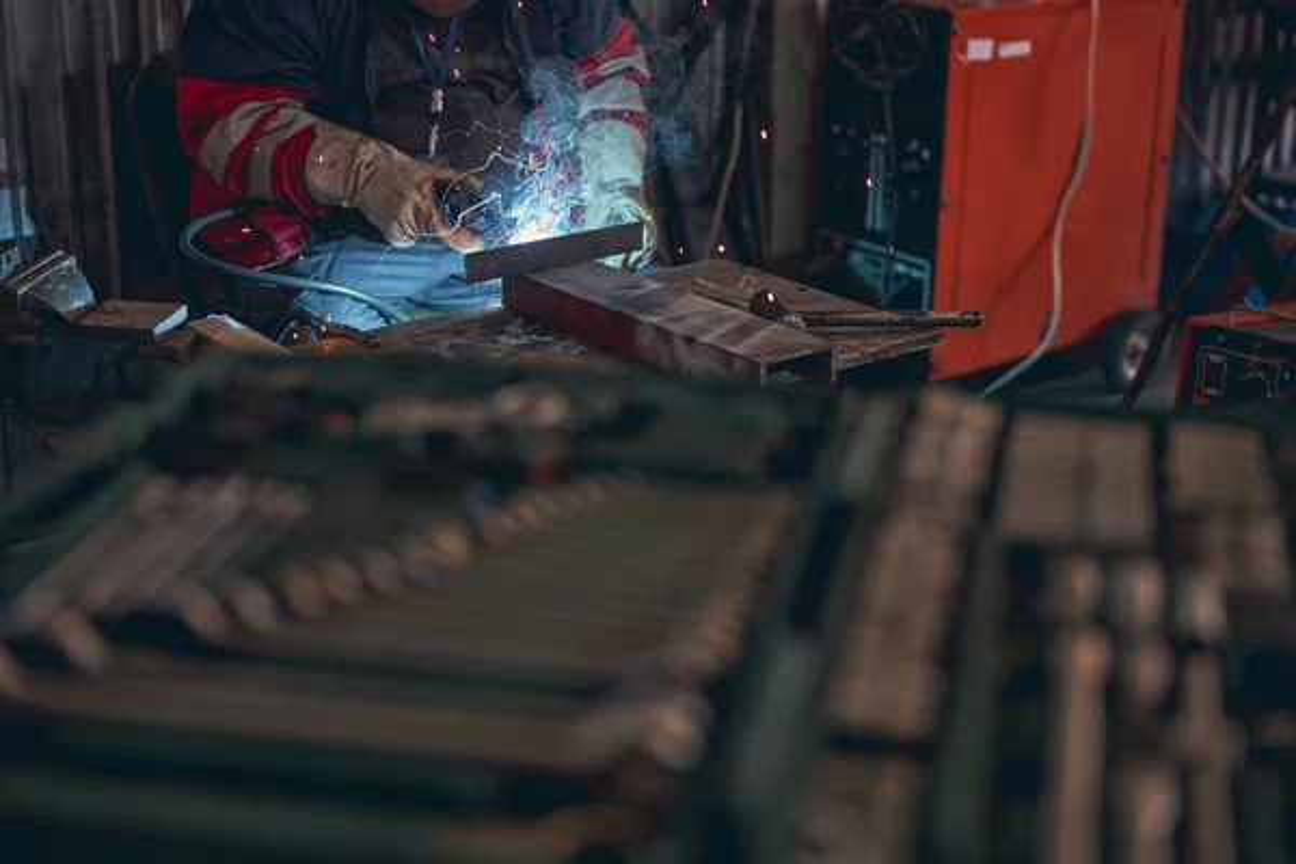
1. how wide would u say the metal workpiece @ (664, 325) is
0.09 metres
2. distance camera the hanging hose @ (273, 275)
3.27 metres
3. Give the true size of the metal tool handle @ (891, 318) along its longest axis.
0.22 metres
4. Of the leather welding glove @ (385, 189) and the metal workpiece @ (664, 325), which lies nearer to the camera?
the metal workpiece
